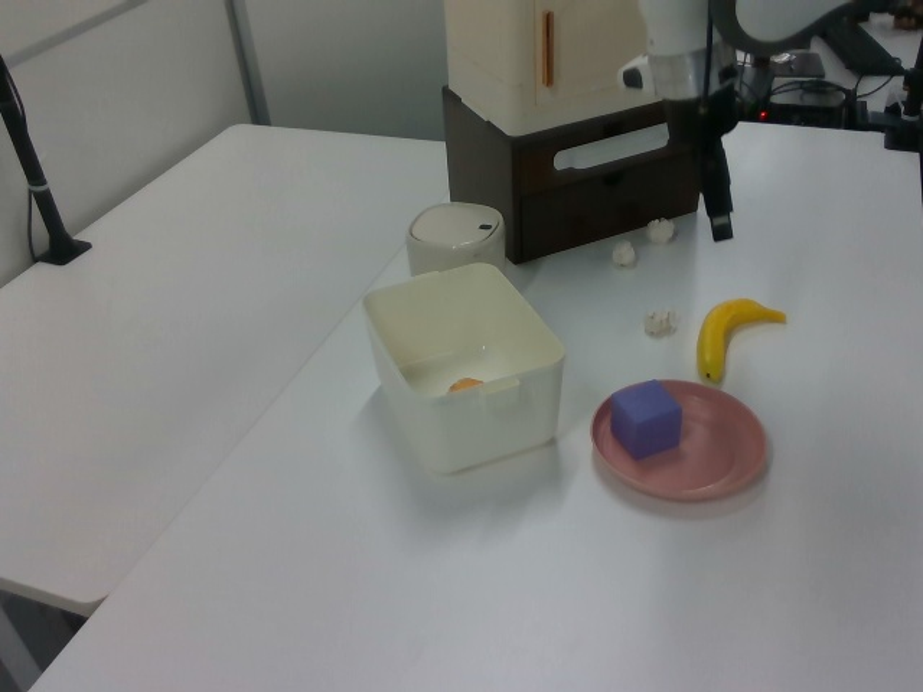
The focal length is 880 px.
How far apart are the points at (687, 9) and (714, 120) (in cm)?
12.4
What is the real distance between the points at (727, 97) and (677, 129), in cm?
6.0
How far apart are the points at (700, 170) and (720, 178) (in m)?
0.023
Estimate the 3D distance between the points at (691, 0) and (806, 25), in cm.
13.0
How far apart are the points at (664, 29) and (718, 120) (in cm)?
11.5
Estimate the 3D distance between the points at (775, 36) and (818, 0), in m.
0.043
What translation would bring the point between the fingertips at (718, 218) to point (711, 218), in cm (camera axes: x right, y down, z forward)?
-2.3, 0.8, -5.2
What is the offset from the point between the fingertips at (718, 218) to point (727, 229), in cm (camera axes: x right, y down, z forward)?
-0.6, 2.1, -5.5
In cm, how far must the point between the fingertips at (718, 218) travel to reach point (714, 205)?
8.6
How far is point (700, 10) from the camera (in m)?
0.863
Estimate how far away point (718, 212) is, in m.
0.951
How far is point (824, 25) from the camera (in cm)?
77.2
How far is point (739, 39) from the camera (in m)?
0.794
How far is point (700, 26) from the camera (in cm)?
87.3
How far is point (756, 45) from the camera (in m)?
0.789
